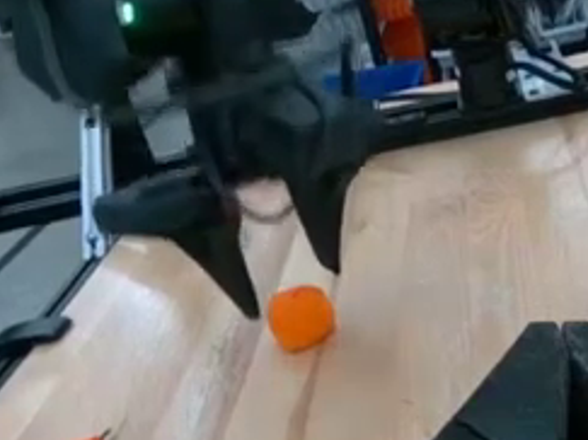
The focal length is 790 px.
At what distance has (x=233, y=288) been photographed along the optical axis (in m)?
0.472

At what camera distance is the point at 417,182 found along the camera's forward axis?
683 mm

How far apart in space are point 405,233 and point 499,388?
0.525 metres

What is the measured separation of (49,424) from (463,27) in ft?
1.500

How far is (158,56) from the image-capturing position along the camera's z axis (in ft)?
1.318

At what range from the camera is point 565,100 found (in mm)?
718

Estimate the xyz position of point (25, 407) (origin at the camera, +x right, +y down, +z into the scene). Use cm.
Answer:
(-16.6, 12.0, 55.1)

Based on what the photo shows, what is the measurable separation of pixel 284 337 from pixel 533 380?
1.398 feet

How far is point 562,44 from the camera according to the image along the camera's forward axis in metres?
2.237

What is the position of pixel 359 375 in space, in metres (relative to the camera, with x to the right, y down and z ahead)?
(0.039, 0.091, 0.459)

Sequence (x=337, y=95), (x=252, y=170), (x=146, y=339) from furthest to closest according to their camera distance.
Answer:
(x=146, y=339)
(x=252, y=170)
(x=337, y=95)

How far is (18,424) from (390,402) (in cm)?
24.5

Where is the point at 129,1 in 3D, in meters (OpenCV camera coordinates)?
(-0.071, -0.099, 0.379)

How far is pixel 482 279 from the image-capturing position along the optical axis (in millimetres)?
507

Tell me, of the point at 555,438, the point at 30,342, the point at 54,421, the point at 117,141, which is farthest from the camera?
the point at 117,141

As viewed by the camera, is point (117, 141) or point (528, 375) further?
point (117, 141)

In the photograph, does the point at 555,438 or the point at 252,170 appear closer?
the point at 555,438

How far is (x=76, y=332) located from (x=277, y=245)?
0.159 m

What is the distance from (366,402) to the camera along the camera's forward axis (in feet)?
1.431

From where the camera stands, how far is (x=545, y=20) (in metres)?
2.253

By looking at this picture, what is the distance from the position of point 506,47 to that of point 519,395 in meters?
0.690

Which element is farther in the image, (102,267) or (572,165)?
(102,267)

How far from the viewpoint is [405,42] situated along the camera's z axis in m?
2.882
